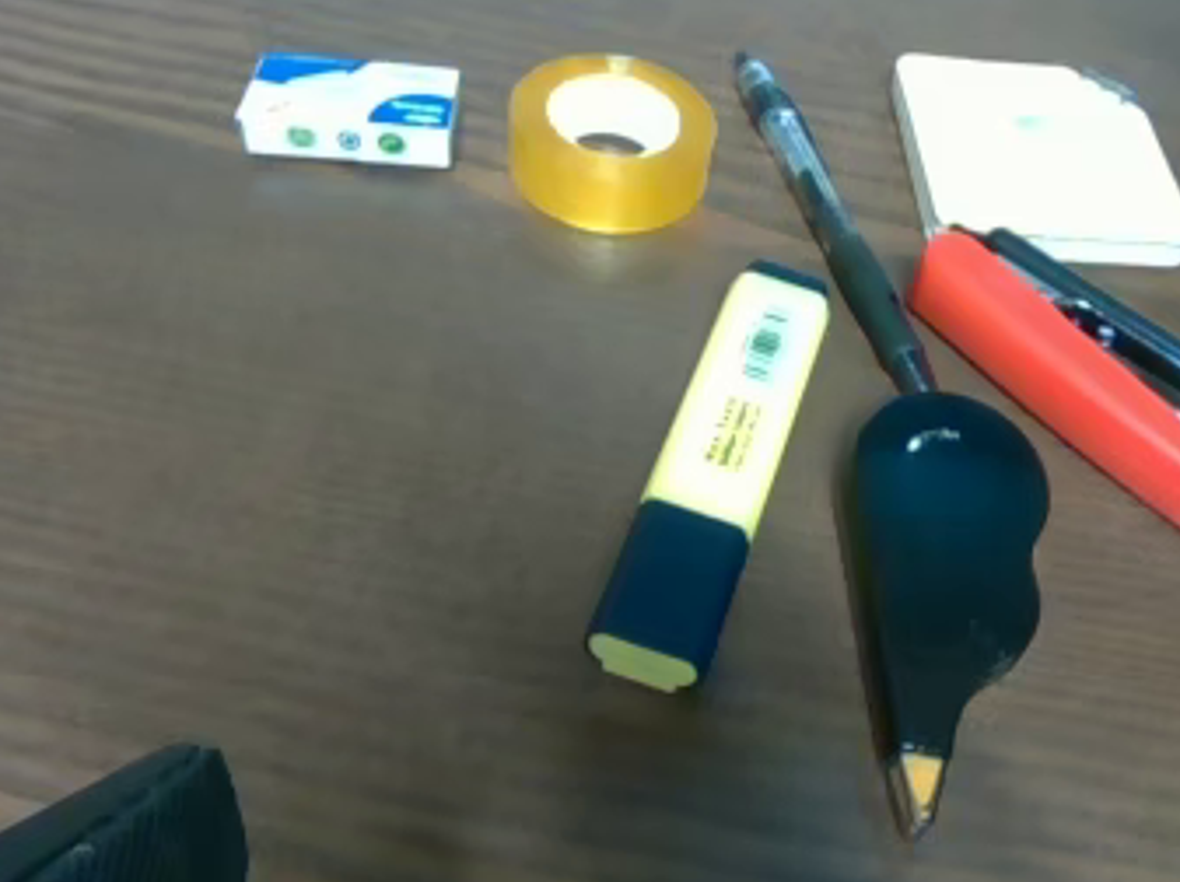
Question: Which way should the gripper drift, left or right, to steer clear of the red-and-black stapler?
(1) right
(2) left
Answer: 2

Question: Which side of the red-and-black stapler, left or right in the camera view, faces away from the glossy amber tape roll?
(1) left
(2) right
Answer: 2

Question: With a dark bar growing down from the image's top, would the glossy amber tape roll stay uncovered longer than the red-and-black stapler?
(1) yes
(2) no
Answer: 2

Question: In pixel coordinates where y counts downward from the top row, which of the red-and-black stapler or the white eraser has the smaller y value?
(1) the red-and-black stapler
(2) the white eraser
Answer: 2

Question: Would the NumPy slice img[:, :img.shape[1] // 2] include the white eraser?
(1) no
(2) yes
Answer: 2

